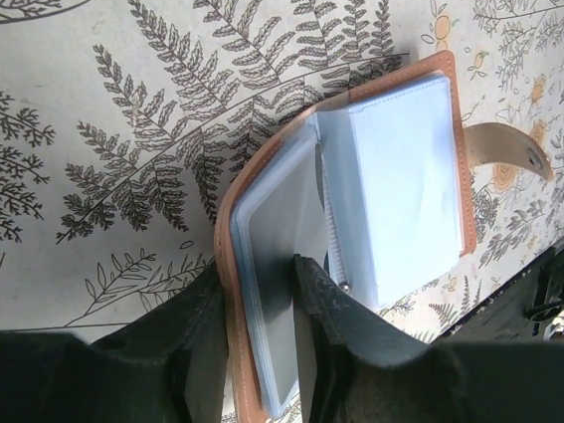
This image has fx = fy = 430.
Q1. Need depth of the point at (554, 193) from the camera. Report lengths in centimeters.
A1. 37.3 centimetres.

Q2. I need to know if the point at (544, 103) is closer than 18 centimetres to the camera.
A2. No.

Q3. Tell me the distance from the viewpoint to the point at (165, 317). Report lengths in centimeters.
A3. 8.8 centimetres.

Q4. Straight-line distance, the point at (544, 103) to the point at (170, 355), in centimeters?
A4. 33.7 centimetres.

